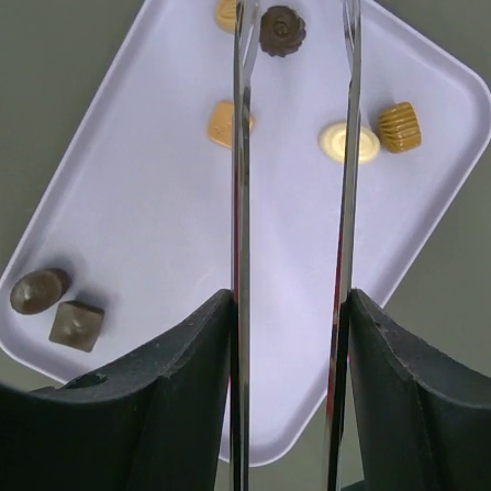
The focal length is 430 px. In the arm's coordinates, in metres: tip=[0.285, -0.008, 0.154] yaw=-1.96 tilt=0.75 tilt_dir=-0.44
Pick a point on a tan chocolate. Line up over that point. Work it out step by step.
Tan chocolate: at (400, 130)
Where the gripper would land: (281, 243)
Gap right in the picture ≈ 0.071 m
Gap up in the picture ≈ 0.072 m
Picture right, in the arm's axes = (cos(yaw), sin(yaw)) = (cos(-1.96), sin(-1.96)) = (-0.379, -0.925)
Picture up, in the arm's axes = (-sin(yaw), cos(yaw)) = (0.925, -0.379)
Move = gap right * picture right + gap up * picture up = 0.071 * (-0.379, -0.925) + 0.072 * (0.925, -0.379) = (0.040, -0.093) m
New position = tip + move = (0.285, -0.008) + (0.040, -0.093) = (0.325, -0.101) m
Length of the move = sqrt(0.040^2 + (-0.093)^2) = 0.101 m
Lined up already (within 0.02 m)? 0.101 >= 0.02, so no
